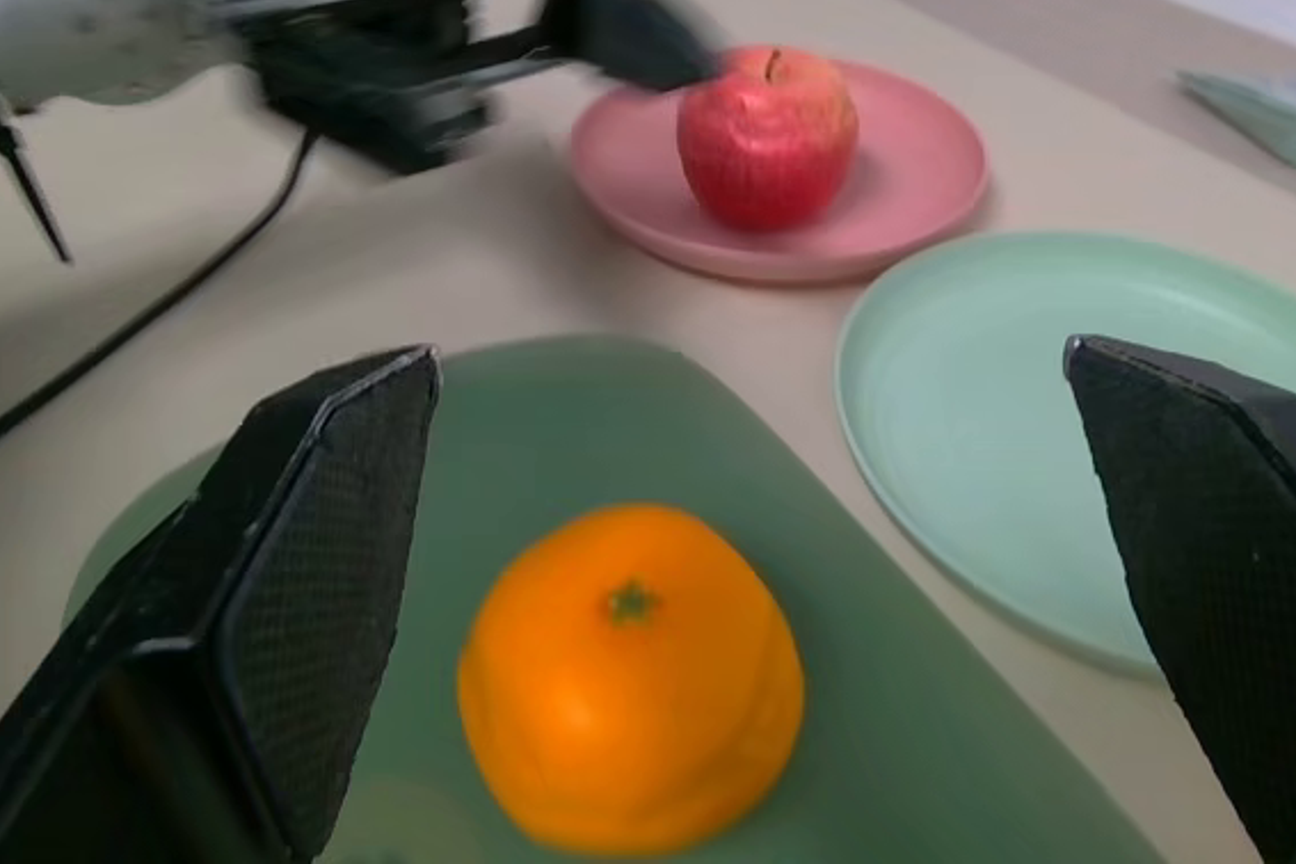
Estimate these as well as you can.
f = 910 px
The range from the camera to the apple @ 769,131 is 37.7cm.
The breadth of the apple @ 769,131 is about 7.8cm.
